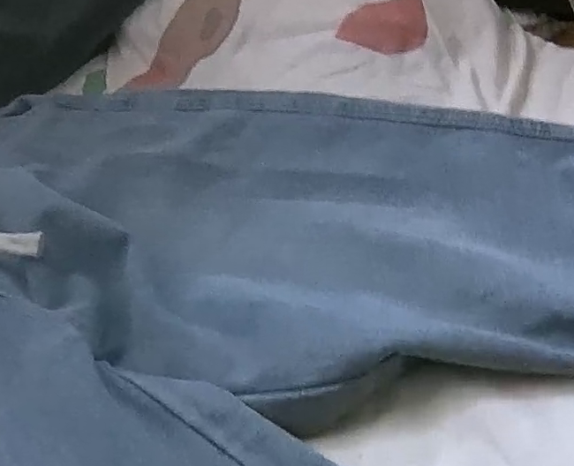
- the spot at pixel [382, 438] depth estimate (cm): 30.0
- dist the spot at pixel [359, 238] to the spot at pixel [104, 27] (cm): 37.7
- viewer distance to the spot at pixel [359, 238] (cm): 38.5
- true distance the spot at pixel [41, 208] to the spot at pixel [494, 307] (cm): 26.8
- Distance (the spot at pixel [382, 438], the spot at pixel [144, 28]) (cm): 45.6
- the spot at pixel [41, 208] camera depth (cm): 38.5
- camera depth of the spot at pixel [104, 27] (cm): 60.9
